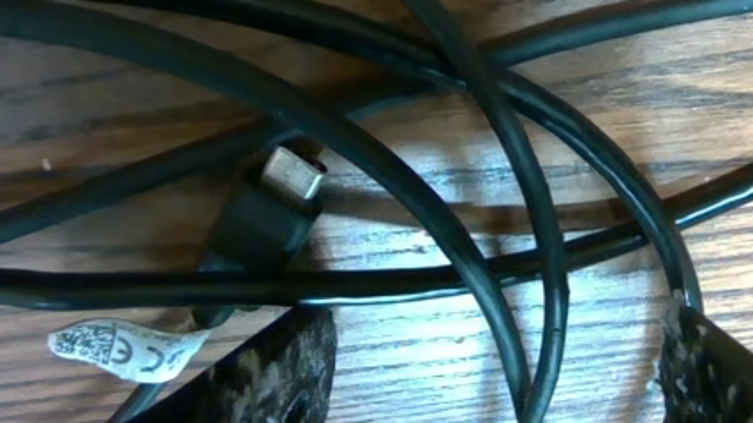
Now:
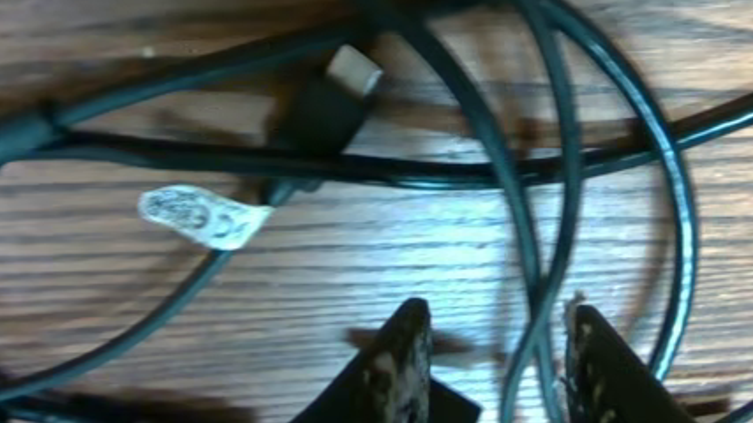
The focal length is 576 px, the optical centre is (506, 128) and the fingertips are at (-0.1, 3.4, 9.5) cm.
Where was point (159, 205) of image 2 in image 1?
[71, 342]
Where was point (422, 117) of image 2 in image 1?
[382, 210]
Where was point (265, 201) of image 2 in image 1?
[201, 324]
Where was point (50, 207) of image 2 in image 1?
out of view
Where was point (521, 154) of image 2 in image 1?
[496, 245]
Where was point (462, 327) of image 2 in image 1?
[445, 422]
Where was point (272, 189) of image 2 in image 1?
[206, 312]
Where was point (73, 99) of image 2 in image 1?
out of view
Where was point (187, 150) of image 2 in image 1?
[98, 285]
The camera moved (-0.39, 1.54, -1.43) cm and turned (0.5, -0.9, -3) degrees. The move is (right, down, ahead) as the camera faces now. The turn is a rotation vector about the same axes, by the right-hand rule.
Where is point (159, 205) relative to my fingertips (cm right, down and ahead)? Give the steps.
In image 1: (71, 342)
Lens distortion: small
With the camera's turn undone = (71, 342) rotated by (-0.5, 0.9, 3) degrees = (73, 323)
Disparity in y = 323 - 205 = 118 px
Pixels from centre = 323 - 128 = 195 px
Depth = (focal length × move down - pixels from centre × move ahead) / disparity = (576 × 1.54 - 195 × (-1.43)) / 118 = (887.04 - (-278.85)) / 118 = 1165.89 / 118 = 9.9 cm
Right of the camera = (x - centre x) × depth / focal length = (159 - 506) × 9.9 / 576 = -6.0 cm
Down from the camera = (y - centre y) × depth / focal length = (205 - 128) × 9.9 / 576 = 1.3 cm
Offset = (right, down, depth) - fingertips = (-6.0, 1.3, 9.9) - (-0.1, 3.4, 9.5) = (-5.9, -2.1, 0.4) cm
If I closed now, would that point be between the fingertips? no
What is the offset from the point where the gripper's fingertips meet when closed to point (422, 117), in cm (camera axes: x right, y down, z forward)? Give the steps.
In image 1: (382, 210)
Lens distortion: small
With the camera's turn undone = (382, 210) rotated by (-0.5, 0.9, 3) degrees = (387, 208)
Disparity in y = 208 - 117 = 91 px
Pixels from centre = 208 - 128 = 80 px
Depth = (focal length × move down - pixels from centre × move ahead) / disparity = (576 × 1.54 - 80 × (-1.43)) / 91 = (887.04 - (-114.4)) / 91 = 1001.44 / 91 = 11.0 cm
Right of the camera = (x - centre x) × depth / focal length = (422 - 506) × 11.0 / 576 = -1.6 cm
Down from the camera = (y - centre y) × depth / focal length = (117 - 128) × 11.0 / 576 = -0.2 cm
Offset = (right, down, depth) - fingertips = (-1.6, -0.2, 11.0) - (-0.1, 3.4, 9.5) = (-1.5, -3.6, 1.5) cm
If I closed now, would that point be between the fingertips? no
